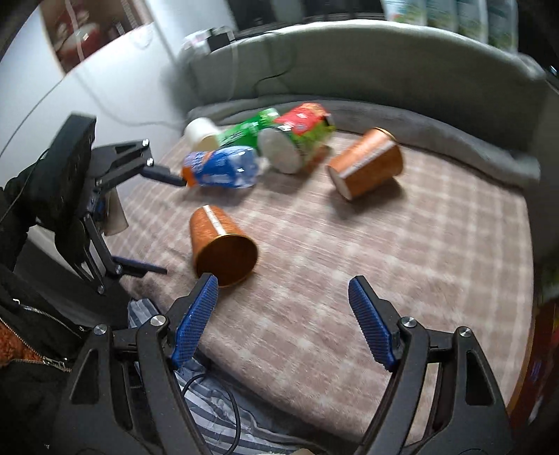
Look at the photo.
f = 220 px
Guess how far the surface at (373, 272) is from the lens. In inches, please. about 8.0 inches
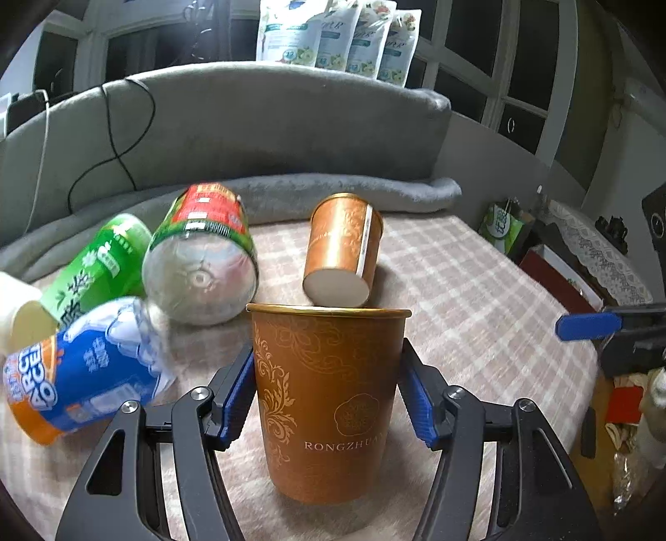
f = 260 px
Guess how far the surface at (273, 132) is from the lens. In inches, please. about 10.7 inches
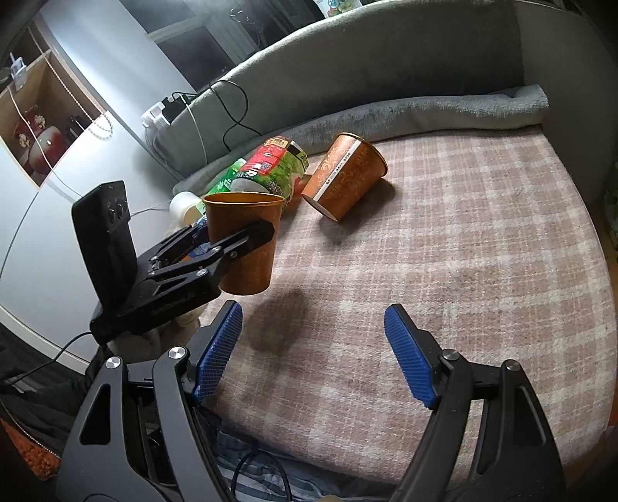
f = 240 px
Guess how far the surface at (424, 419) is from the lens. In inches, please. about 4.6 inches
